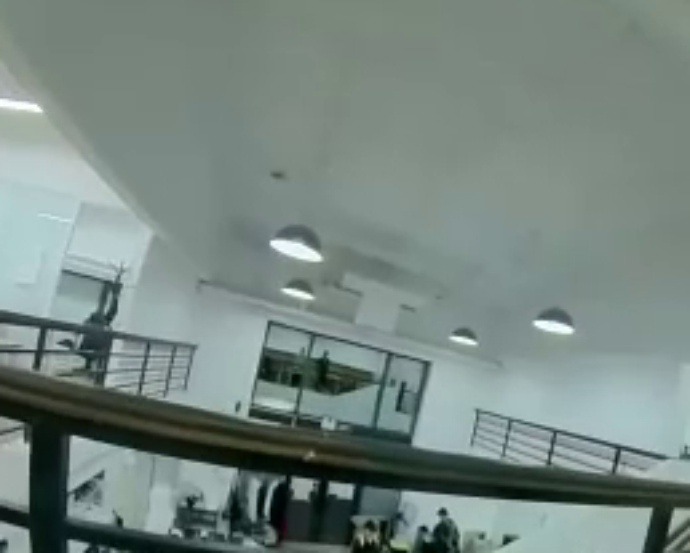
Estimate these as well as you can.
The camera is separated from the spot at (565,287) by 523 cm.
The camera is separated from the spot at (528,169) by 366 cm.
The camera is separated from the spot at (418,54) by 298 cm.
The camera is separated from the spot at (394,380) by 698 cm.
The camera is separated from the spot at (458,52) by 283 cm.
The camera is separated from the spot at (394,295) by 679 cm.
